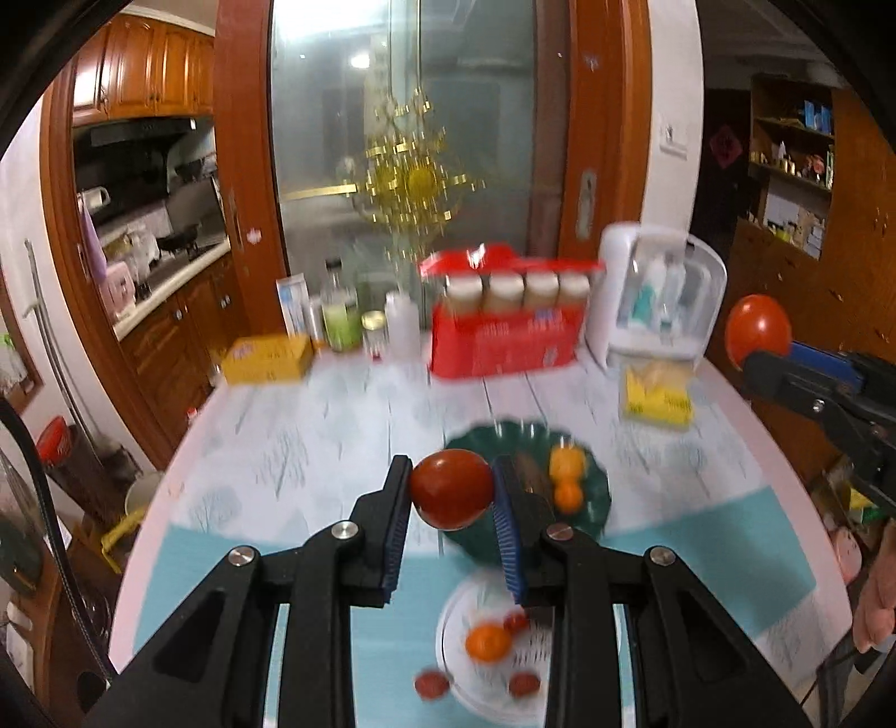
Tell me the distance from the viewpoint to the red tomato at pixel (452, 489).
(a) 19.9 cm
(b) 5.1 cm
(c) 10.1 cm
(c) 10.1 cm

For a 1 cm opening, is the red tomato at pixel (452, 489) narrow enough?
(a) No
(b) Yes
(a) No

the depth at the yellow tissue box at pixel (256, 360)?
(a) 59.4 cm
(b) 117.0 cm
(a) 59.4 cm

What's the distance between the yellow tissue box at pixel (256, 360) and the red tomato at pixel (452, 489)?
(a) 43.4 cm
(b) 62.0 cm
(b) 62.0 cm

